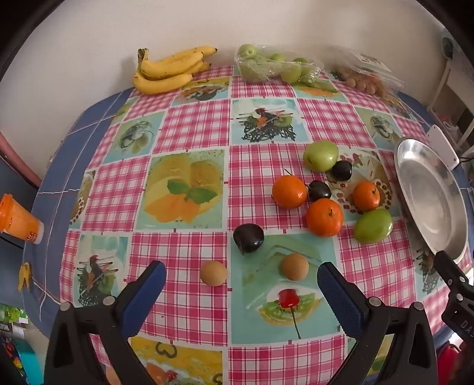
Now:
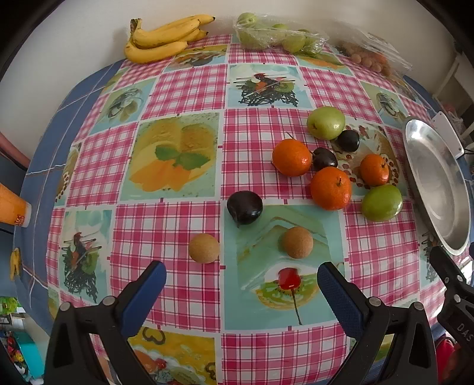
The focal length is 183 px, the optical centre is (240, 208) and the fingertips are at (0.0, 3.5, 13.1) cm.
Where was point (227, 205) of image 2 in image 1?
[234, 236]
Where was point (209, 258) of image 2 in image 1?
[218, 281]
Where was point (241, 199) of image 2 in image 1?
[245, 231]
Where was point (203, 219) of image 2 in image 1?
[212, 248]
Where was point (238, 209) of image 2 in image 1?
[242, 239]
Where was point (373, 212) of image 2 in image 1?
[365, 235]
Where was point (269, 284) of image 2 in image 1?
[270, 303]
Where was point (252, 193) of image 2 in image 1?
[254, 225]
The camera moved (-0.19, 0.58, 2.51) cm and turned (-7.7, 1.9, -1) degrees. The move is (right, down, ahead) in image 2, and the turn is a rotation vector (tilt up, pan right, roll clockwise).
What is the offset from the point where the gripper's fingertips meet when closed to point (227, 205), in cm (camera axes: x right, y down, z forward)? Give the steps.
Match in image 1: (234, 236)
Lens distortion: small
With the camera's turn undone = (234, 236) rotated by (7.7, -1.9, 1) degrees = (228, 211)
Parallax in y = 211 - 205 = 6 px, too small to triangulate
Depth: about 15.7 cm
Right of the camera = (x - centre x) * depth / focal length = (227 - 240) * 15.7 / 183 = -1.1 cm
Down from the camera = (y - centre y) * depth / focal length = (205 - 208) * 15.7 / 183 = -0.3 cm
Offset = (right, down, depth) - fingertips = (-1.1, -0.3, 15.7) - (0.0, 3.5, 13.1) = (-1.1, -3.8, 2.6) cm
Would the fingertips close on that exact spot? no
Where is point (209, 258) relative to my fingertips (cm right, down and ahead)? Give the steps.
Match in image 1: (218, 281)
Lens distortion: small
With the camera's turn undone = (218, 281) rotated by (7.7, -1.9, 1) degrees = (212, 254)
Parallax in y = 254 - 258 = -4 px, too small to triangulate
Depth: about 14.3 cm
Right of the camera: about -2.5 cm
Down from the camera: about 4.1 cm
Offset = (right, down, depth) - fingertips = (-2.5, 4.1, 14.3) - (0.0, 3.5, 13.1) = (-2.5, 0.6, 1.2) cm
Would the fingertips close on that exact spot? maybe
